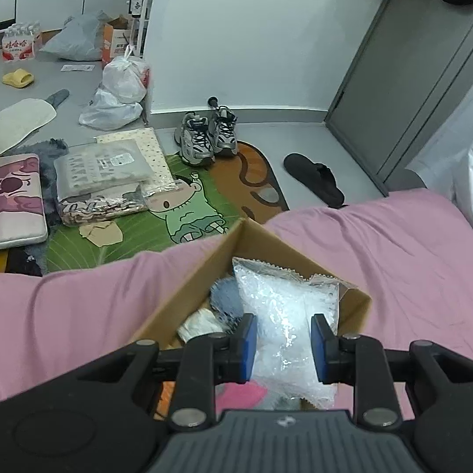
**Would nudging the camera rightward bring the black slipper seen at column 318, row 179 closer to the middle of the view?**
Yes

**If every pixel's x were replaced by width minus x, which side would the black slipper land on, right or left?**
Left

